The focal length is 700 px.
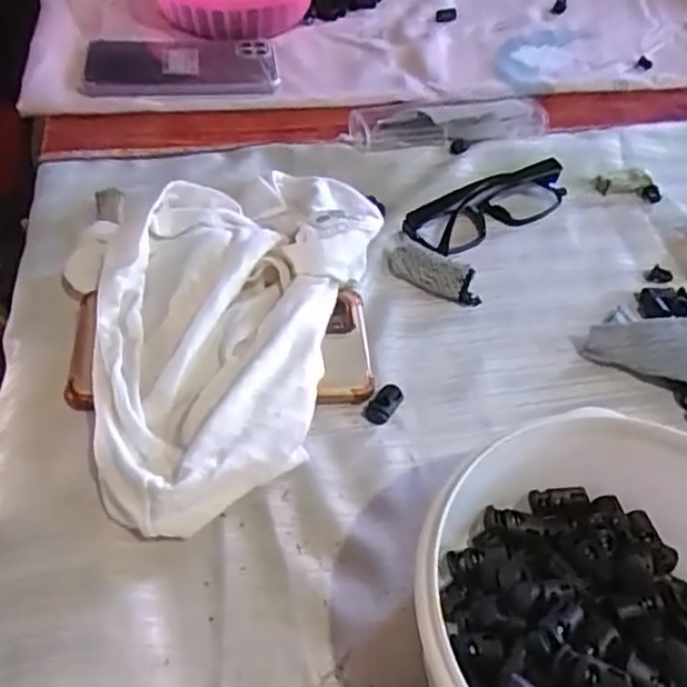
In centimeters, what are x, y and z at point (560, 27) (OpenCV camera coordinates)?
(23.6, -34.4, 75.7)

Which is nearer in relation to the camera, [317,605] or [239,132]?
[317,605]

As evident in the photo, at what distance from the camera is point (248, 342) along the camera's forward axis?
0.37 meters

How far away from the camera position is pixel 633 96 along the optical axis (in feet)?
2.13

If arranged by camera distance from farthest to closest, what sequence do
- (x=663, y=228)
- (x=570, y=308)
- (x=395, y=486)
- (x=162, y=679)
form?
(x=663, y=228) > (x=570, y=308) > (x=395, y=486) > (x=162, y=679)

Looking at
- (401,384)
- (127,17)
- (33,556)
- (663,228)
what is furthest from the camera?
(127,17)

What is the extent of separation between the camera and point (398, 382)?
1.340 ft

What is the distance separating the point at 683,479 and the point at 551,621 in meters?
0.09

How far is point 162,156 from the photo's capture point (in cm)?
58.7

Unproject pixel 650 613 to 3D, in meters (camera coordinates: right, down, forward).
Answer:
(0.126, 0.111, 0.286)

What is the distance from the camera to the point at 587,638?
27.6 centimetres

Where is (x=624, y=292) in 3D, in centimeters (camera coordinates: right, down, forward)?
(19.0, -3.4, 47.0)

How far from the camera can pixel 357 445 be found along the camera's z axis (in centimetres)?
37.9

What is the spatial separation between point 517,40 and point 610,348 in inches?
17.99

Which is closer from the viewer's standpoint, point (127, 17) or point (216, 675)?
point (216, 675)

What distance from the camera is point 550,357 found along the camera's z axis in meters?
0.43

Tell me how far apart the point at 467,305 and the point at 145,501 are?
0.24 m

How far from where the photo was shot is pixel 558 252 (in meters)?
0.50

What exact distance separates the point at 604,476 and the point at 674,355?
120mm

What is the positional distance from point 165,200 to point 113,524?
0.22 meters

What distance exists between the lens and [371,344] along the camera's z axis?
0.43m

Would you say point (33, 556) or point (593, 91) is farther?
point (593, 91)

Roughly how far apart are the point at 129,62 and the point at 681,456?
0.61 m
